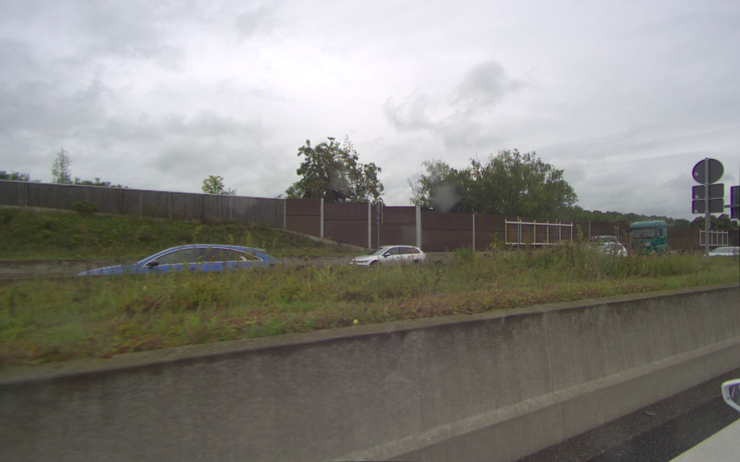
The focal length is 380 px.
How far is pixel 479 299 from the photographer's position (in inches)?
124

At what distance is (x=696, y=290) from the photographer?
437 cm

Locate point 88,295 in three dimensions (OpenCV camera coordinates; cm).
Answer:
(-296, 61, 395)

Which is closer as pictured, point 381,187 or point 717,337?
point 717,337

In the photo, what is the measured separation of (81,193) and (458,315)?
29737 mm

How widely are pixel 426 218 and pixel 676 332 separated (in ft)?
89.3

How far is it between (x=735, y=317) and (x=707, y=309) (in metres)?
0.87

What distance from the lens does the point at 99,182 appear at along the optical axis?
2672 cm

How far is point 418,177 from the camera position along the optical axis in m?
63.0

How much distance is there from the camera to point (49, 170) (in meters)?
27.8

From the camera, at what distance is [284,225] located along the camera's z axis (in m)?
31.8

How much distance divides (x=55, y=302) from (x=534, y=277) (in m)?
5.93

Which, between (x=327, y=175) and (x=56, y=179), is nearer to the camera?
(x=56, y=179)

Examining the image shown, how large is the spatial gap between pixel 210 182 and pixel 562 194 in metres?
48.4

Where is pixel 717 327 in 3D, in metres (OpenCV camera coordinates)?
(4.18, 1.09, 4.60)

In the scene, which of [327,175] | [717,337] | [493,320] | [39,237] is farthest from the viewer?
[327,175]

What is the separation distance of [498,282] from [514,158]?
176 feet

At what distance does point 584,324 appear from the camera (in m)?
3.26

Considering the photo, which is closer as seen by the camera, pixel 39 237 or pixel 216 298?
pixel 216 298

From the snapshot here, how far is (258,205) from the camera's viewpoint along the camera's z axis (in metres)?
30.9

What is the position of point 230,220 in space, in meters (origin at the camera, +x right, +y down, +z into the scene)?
(-11.03, -0.97, 29.37)

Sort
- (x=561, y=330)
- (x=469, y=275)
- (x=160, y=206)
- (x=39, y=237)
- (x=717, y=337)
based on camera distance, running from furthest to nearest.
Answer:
(x=160, y=206), (x=39, y=237), (x=469, y=275), (x=717, y=337), (x=561, y=330)

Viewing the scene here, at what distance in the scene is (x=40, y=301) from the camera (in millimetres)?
3650
